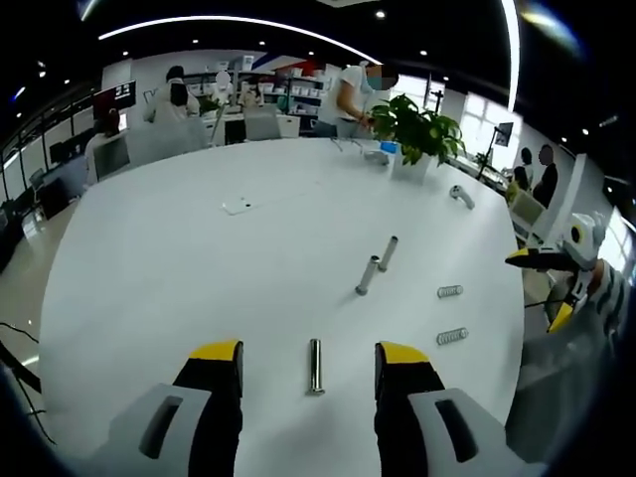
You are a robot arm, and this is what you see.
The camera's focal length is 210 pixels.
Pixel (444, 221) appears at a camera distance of 49.8 centimeters.
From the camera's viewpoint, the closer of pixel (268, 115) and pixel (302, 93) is pixel (268, 115).
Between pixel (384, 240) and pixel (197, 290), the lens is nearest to pixel (197, 290).
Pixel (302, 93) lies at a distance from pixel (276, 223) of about 567.0 centimeters.
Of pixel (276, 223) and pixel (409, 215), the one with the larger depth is pixel (409, 215).
